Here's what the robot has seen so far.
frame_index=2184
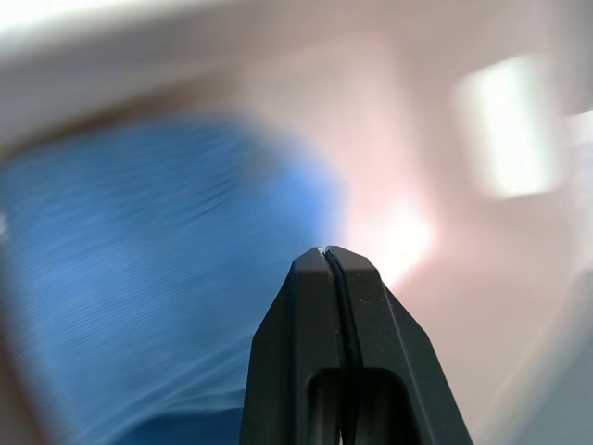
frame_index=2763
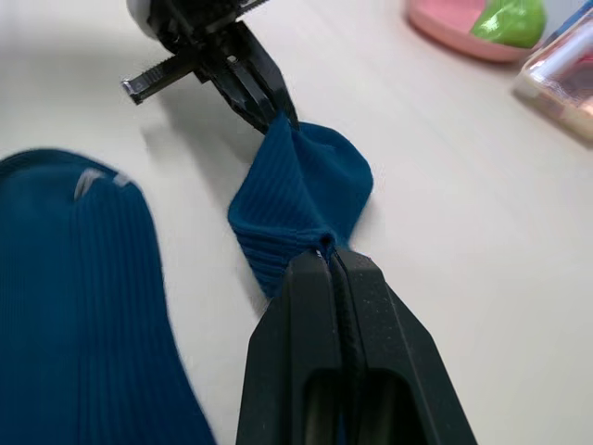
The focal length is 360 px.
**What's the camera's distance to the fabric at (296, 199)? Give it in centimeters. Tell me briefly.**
16.2 centimeters or so.

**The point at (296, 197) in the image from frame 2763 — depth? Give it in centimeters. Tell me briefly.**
Roughly 16.3 centimeters.

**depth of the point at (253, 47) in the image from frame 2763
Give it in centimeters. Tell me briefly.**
19.3 centimeters from the camera.

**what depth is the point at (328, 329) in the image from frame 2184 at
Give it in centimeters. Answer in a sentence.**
The point at (328, 329) in the image from frame 2184 sits about 6.4 centimeters away.

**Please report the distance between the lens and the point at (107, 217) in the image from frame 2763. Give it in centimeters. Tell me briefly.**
17.7 centimeters.

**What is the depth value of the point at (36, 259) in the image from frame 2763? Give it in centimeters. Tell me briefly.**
15.8 centimeters.

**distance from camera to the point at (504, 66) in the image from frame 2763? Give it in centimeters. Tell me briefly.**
Around 45.5 centimeters.

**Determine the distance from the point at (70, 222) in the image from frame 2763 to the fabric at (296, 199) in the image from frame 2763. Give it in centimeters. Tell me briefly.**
Looks like 10.9 centimeters.

